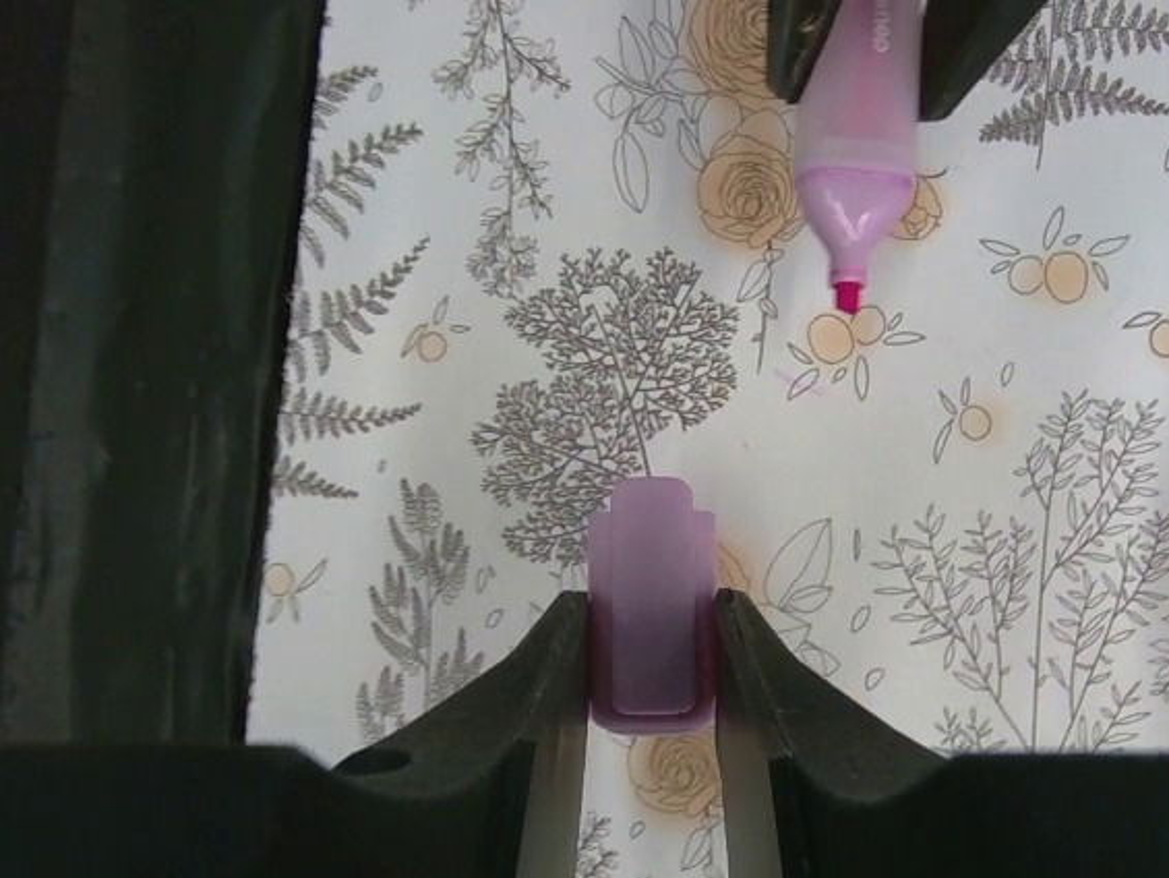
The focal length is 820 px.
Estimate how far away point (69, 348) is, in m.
0.214
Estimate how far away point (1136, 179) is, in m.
0.202
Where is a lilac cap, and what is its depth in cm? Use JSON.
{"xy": [650, 543], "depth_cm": 14.1}
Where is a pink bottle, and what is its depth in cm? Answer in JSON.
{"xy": [857, 114], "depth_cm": 14.8}
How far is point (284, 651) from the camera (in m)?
0.212
